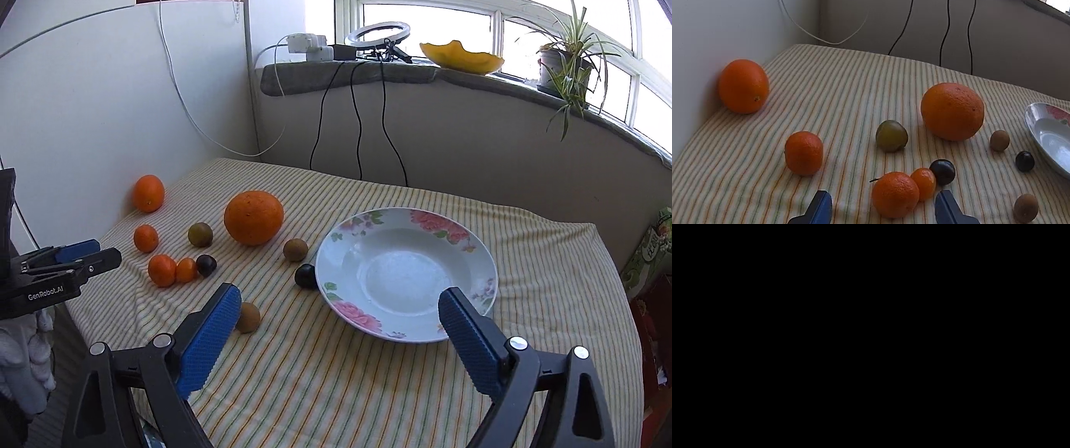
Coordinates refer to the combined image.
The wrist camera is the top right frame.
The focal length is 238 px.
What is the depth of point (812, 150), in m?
0.186
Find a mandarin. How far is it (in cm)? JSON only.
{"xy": [895, 194], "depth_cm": 16.7}
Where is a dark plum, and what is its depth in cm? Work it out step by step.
Position in the image: (943, 172)
Opposite edges: (937, 159), (949, 183)
Size in the image = √((949 - 937)² + (183 - 159)²) = 27 px
Actual size ≈ 2.5 cm
Distance = focal length · actual size / size in the image = 238 · 2.5 / 27 = 22.0 cm
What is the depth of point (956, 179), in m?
0.220
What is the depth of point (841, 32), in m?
0.543
